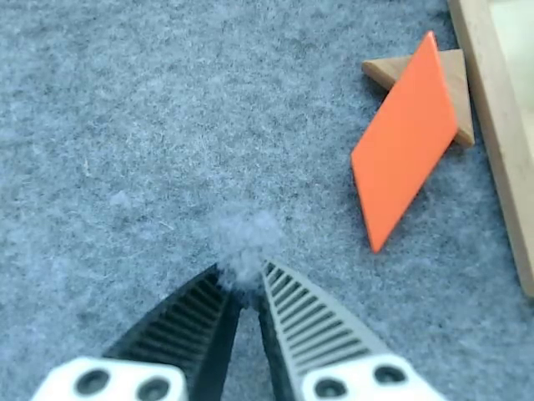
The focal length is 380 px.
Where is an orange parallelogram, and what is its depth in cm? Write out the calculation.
Location: (404, 142)
Edge pixels: (371, 121), (436, 163)
Size in pixels = sqrt((436 - 371)^2 + (163 - 121)^2) = 77 px
True size ≈ 2.3 cm
Distance = focal length * true size / size in pixels = 380 * 2.3 / 77 = 11.4 cm
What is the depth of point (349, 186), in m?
0.130
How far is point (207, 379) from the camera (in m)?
0.085
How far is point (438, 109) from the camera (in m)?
0.114
